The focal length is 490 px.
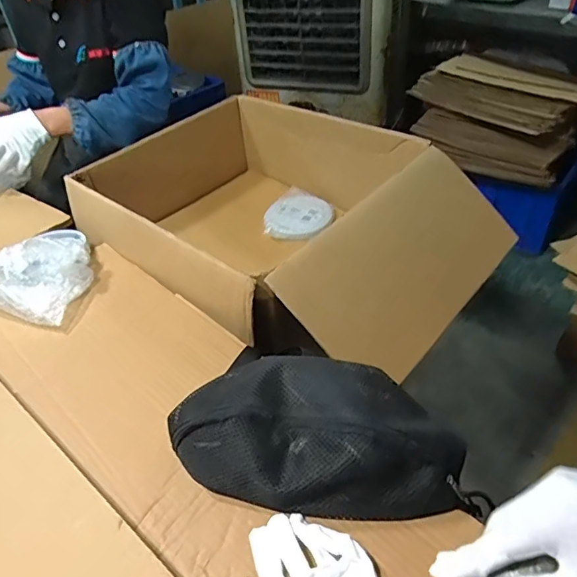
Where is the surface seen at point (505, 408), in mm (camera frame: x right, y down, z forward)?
(525, 291, 1179)

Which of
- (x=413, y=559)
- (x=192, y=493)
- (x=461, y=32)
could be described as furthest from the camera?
(x=461, y=32)

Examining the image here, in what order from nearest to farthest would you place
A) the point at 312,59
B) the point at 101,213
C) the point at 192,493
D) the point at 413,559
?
1. the point at 413,559
2. the point at 192,493
3. the point at 101,213
4. the point at 312,59

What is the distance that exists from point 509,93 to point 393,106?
0.38 meters

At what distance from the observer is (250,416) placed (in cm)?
44.7

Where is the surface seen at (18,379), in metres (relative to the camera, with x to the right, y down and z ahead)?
(-0.325, 0.110, 0.584)

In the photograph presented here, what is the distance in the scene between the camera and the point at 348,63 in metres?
1.63

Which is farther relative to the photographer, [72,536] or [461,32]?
[461,32]

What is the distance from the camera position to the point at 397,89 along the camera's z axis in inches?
63.97

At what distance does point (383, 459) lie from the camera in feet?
1.36

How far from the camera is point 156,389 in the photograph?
56.5 cm

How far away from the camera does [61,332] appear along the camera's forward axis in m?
0.64

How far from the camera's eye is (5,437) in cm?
48.9

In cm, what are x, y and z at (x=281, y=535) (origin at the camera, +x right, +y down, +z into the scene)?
(-0.6, 21.2, 41.6)

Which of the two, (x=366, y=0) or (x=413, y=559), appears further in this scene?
(x=366, y=0)

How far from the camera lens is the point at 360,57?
159.7 centimetres

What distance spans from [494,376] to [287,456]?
3.069 feet

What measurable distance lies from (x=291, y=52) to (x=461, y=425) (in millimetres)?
1339

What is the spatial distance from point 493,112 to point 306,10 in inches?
27.43

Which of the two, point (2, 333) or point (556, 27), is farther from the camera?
point (556, 27)

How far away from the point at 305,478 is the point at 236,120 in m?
0.81

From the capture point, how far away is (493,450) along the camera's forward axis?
43.89 inches

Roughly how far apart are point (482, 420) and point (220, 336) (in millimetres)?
805
